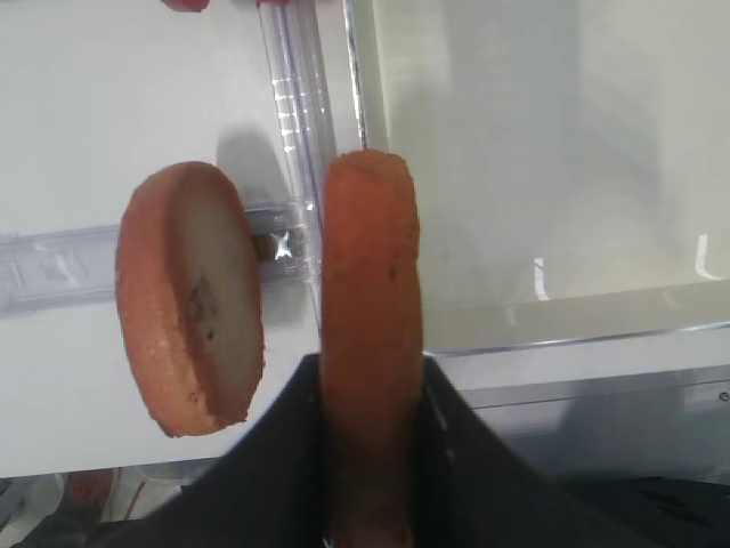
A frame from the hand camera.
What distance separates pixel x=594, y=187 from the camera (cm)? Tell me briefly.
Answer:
24.1 cm or so.
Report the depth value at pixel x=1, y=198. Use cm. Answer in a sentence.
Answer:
It's roughly 24.6 cm from the lens.
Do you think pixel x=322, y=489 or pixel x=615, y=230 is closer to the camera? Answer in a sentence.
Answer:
I'd say pixel x=322, y=489.
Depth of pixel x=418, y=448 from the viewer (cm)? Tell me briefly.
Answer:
Approximately 9.5 cm.
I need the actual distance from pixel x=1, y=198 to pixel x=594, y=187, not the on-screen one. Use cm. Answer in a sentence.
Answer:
That's roughly 25.7 cm.
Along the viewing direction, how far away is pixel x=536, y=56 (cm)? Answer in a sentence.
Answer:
That's 22.3 cm.
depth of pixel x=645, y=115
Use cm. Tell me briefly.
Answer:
22.9 cm.
